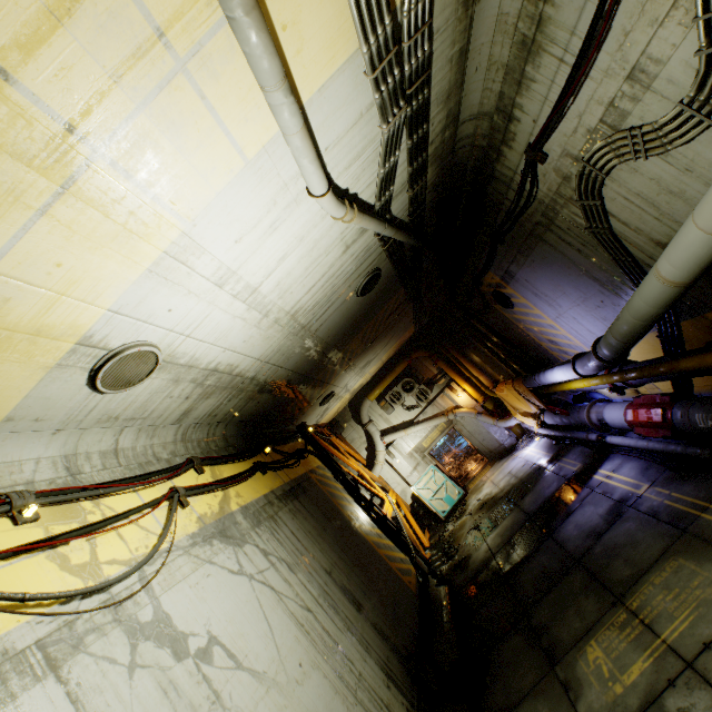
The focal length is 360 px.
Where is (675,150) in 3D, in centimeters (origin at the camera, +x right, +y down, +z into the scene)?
(397, -255, 442)

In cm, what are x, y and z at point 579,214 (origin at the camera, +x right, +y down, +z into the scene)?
(399, -254, 638)

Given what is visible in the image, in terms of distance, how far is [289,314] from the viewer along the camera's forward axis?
6668mm

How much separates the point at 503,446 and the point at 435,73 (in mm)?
15824

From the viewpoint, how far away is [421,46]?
4.08 m

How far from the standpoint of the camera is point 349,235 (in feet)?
20.4

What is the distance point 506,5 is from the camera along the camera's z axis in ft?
14.8

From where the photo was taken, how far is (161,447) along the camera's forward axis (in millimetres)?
6191

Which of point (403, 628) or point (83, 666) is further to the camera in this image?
point (403, 628)

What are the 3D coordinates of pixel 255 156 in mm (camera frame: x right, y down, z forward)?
(-1025, -2032, 3623)

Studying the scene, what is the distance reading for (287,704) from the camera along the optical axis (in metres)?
4.24

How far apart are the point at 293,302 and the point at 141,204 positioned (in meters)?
3.41

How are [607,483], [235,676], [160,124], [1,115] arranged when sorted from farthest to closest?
[607,483] → [235,676] → [160,124] → [1,115]

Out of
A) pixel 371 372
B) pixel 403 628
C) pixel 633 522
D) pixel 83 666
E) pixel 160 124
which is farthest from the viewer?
pixel 371 372

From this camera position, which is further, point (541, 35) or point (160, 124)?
point (541, 35)

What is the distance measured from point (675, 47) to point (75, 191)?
584 cm

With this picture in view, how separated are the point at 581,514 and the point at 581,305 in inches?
192

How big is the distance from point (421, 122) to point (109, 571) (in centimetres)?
692

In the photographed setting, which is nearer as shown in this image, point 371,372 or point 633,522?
point 633,522

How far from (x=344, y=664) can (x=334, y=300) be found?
639 cm

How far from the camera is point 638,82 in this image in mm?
4164

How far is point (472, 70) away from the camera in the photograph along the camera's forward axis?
5348 millimetres

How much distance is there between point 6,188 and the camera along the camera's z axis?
236 centimetres
